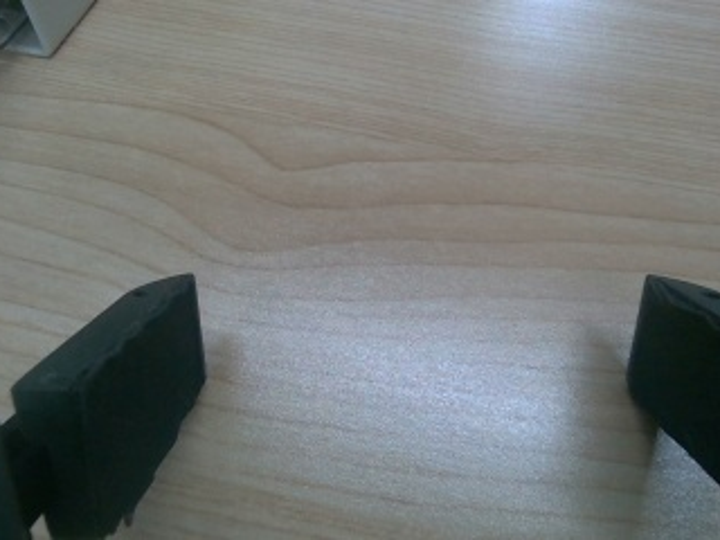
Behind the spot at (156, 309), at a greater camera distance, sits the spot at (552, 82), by seven centimetres.
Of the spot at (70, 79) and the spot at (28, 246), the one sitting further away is the spot at (70, 79).
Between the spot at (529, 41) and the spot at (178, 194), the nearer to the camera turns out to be the spot at (178, 194).
